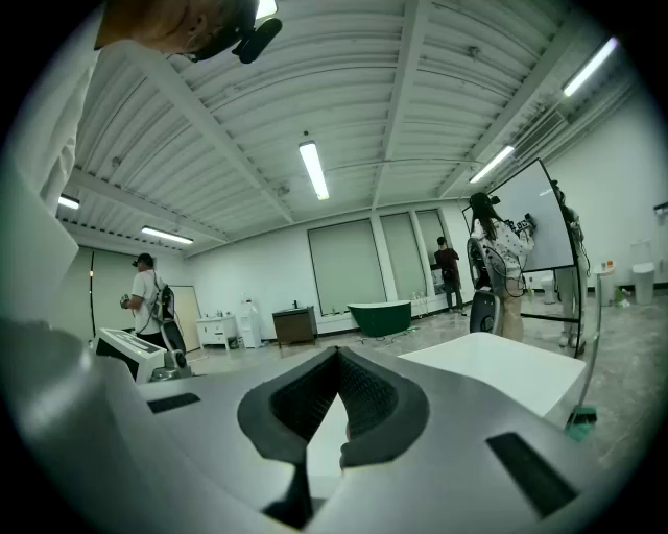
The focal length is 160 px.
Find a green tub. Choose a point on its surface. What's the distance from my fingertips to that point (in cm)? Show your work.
Where the fingertips would meet: pixel (325, 338), depth ≈ 10.7 cm
Green tub: pixel (381, 317), depth ≈ 319.5 cm
Forward = object depth - fingertip depth = 319.5 - 10.7 = 308.8 cm
Right of the fingertips ≈ 100.0 cm
Down from the fingertips ≈ 107.2 cm
Distance = sqrt(forward^2 + right^2 + down^2) = sqrt(308.8^2 + 100.0^2 + 107.2^2) = 341.8 cm
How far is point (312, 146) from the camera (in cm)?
200.2
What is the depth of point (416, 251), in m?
4.161
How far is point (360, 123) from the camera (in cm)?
201.4
